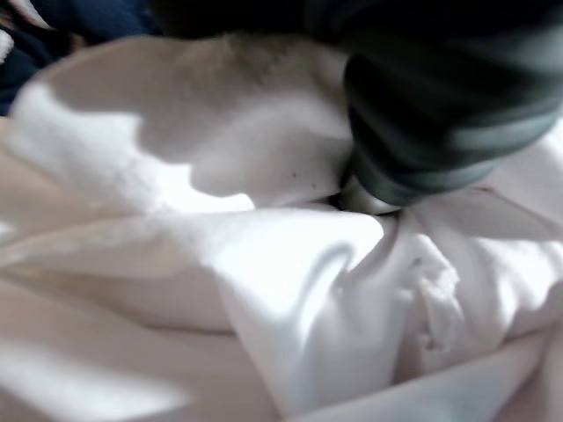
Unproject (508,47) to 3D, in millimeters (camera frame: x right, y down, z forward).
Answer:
(43, -35, 53)

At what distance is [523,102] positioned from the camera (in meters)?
0.07

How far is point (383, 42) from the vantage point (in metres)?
0.06

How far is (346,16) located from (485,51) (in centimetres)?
2.9

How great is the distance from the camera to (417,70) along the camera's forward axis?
61 mm

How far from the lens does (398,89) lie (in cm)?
7.3

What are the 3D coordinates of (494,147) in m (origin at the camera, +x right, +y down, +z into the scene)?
(0.062, -0.024, 0.082)

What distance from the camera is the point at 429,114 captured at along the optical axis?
7.6cm

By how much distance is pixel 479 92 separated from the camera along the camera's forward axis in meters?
0.06

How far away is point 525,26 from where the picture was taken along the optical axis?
0.05 metres

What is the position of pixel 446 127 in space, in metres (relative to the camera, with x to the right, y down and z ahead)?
(0.045, -0.028, 0.077)

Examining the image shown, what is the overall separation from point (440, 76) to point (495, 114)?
0.089ft

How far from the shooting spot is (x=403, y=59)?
6.1 centimetres

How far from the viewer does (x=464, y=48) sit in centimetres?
5.2
